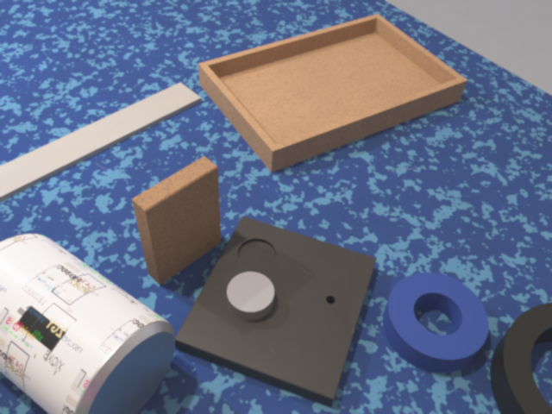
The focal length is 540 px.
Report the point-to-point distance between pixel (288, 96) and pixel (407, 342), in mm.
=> 277 millimetres.
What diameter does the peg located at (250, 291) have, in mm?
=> 31 millimetres.
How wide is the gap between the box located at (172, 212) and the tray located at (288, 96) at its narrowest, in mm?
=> 83 millimetres.
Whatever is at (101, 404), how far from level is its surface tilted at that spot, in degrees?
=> 90 degrees.
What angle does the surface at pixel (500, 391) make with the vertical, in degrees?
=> 0 degrees.
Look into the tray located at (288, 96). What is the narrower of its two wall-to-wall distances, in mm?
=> 129 millimetres.
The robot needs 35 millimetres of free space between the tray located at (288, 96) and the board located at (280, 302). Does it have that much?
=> Yes.
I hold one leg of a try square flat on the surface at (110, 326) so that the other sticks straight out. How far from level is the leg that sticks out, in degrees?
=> 79 degrees.
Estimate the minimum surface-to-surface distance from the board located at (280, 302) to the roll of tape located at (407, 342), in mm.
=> 15 millimetres.
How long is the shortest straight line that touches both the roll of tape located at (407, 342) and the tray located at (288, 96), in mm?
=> 149 millimetres.
